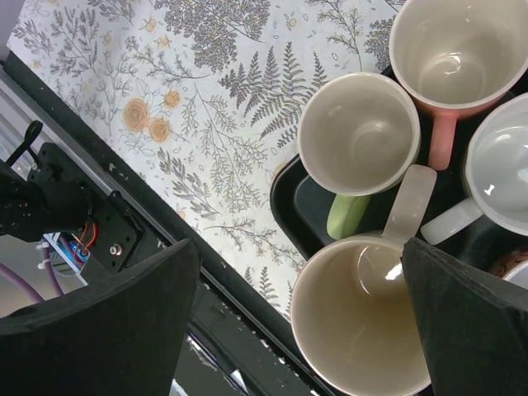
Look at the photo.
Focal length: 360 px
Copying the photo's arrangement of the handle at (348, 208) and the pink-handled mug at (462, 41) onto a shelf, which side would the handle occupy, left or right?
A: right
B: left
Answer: B
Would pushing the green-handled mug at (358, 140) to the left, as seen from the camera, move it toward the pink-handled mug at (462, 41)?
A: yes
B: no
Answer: B
